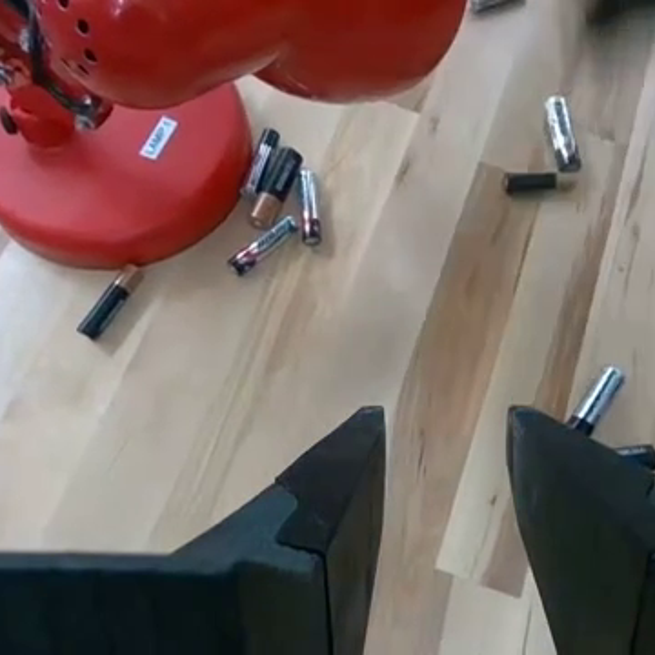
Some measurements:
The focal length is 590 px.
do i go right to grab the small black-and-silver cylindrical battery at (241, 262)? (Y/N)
N
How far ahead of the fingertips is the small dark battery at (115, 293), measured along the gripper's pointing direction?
19.1 centimeters
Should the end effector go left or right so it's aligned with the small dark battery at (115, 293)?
left
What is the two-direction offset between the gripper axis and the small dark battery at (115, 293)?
left by 15.6 centimeters, down by 2.8 centimeters
